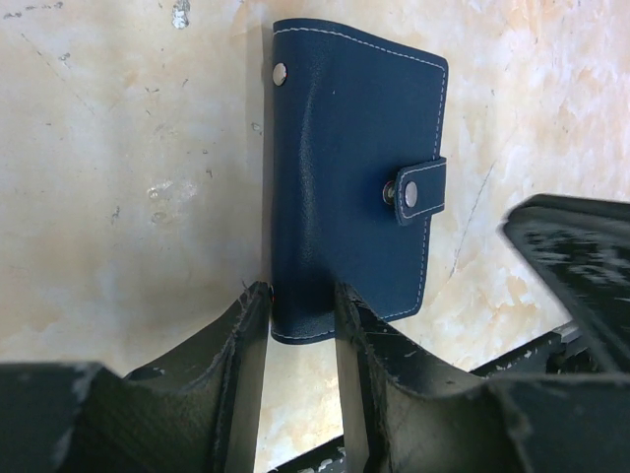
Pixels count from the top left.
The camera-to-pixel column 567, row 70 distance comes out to 0.268 metres.
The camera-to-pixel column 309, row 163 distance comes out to 0.141 metres.
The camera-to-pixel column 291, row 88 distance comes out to 0.134 metres.
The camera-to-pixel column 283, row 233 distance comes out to 0.143 metres.
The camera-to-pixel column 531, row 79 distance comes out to 0.244 metres.
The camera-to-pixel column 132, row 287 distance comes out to 0.124 metres.
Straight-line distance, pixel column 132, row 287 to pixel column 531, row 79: 0.237 metres.
